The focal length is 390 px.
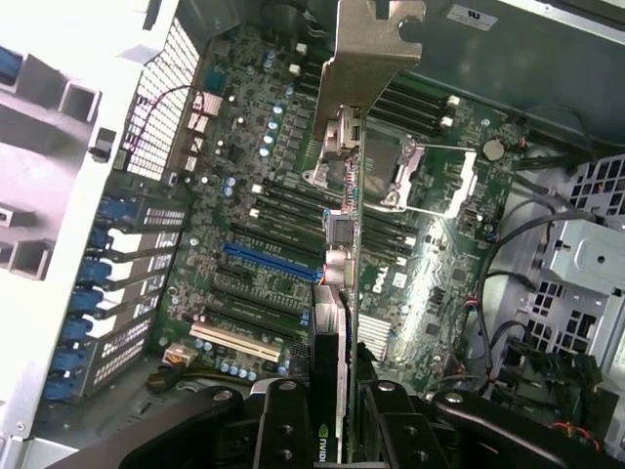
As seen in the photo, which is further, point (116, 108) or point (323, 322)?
point (116, 108)

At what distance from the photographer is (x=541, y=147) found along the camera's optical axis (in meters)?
0.38

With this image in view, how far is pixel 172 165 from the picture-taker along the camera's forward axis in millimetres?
336

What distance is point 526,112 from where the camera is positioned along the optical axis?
356 millimetres

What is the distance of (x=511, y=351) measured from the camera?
1.058ft

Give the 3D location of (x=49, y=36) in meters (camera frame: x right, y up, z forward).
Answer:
(-0.261, 0.201, 0.378)

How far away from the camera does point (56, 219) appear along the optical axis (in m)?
0.38

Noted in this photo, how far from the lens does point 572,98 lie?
0.31 m

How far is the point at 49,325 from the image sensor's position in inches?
8.44

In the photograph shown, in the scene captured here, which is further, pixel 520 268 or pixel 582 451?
pixel 520 268

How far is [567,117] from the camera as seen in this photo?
340 millimetres

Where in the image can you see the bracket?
(366, 59)

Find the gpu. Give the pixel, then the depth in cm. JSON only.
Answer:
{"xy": [344, 294], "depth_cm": 14.3}

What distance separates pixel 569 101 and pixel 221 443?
359 millimetres

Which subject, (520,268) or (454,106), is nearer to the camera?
(454,106)

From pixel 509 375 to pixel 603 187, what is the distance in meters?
0.19

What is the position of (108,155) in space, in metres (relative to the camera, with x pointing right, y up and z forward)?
(-0.114, 0.047, 0.214)

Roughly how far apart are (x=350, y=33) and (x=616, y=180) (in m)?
0.34

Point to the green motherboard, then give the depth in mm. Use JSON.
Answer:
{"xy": [255, 195], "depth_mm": 360}

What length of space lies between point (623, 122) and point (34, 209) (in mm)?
540
